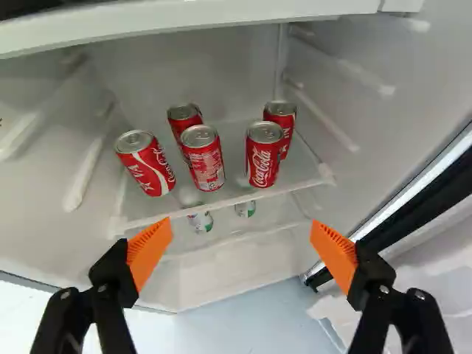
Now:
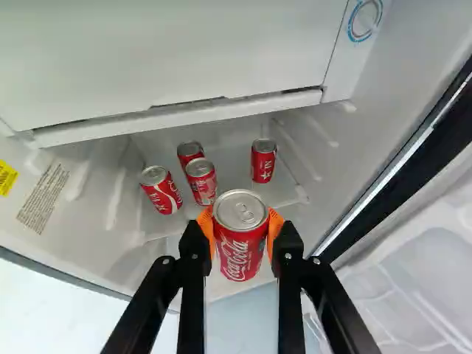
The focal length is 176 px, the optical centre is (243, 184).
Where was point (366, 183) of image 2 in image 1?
[441, 141]
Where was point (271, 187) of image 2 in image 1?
[287, 165]
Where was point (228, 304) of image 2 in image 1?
[233, 304]
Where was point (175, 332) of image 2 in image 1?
[172, 336]
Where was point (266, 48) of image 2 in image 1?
out of view
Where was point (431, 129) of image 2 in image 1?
out of view
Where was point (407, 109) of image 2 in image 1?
out of view
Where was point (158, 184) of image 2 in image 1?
[140, 152]
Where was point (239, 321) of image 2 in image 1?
[245, 324]
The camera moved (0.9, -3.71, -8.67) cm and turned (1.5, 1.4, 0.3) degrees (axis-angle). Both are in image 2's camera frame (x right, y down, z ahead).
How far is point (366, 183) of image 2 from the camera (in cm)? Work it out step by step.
In image 1: (441, 141)
Lens distortion: too large to triangulate
Estimated depth ~ 26.0 cm
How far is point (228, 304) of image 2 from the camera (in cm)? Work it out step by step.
In image 1: (233, 304)
Lens distortion: small
With the camera's turn undone = (233, 304) rotated by (-1.5, -1.4, -0.3) degrees = (229, 311)
Shift in y = 311 - 304 = 7 px, too small to triangulate
Estimated depth ~ 61.0 cm
